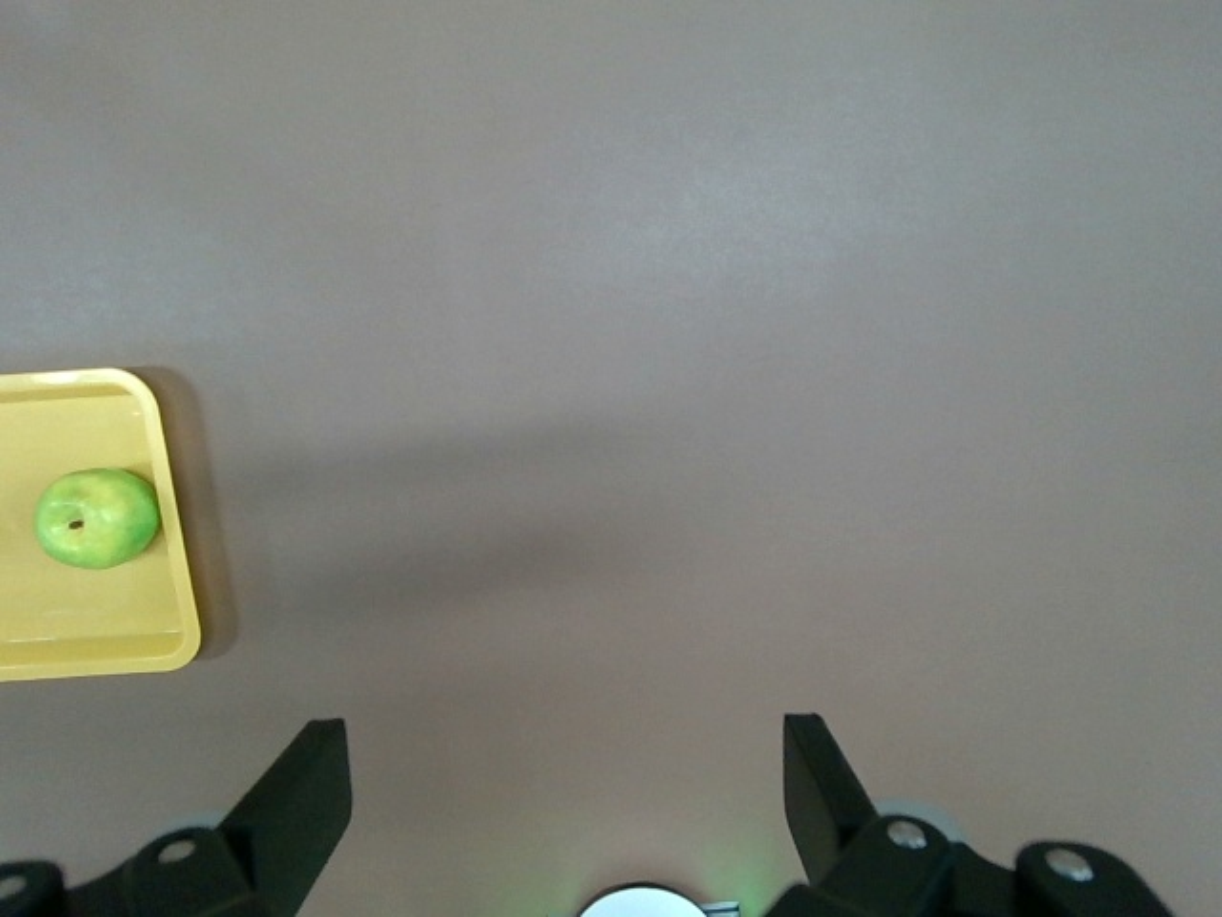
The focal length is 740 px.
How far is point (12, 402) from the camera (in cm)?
61.3
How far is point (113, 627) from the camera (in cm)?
65.6
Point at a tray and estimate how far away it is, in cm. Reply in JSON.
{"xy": [77, 633], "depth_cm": 65.8}
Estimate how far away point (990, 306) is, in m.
0.592
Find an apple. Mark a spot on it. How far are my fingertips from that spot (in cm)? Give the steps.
Where the fingertips would meet: pixel (567, 730), depth ≈ 16.4 cm
Apple: pixel (96, 518), depth ≈ 56.9 cm
Forward = object depth - fingertip depth = 56.9 - 16.4 = 40.5 cm
Right of the fingertips ≈ -39.3 cm
Down from the fingertips ≈ -1.5 cm
Total distance = sqrt(forward^2 + right^2 + down^2) = sqrt(40.5^2 + (-39.3)^2 + (-1.5)^2) = 56.5 cm
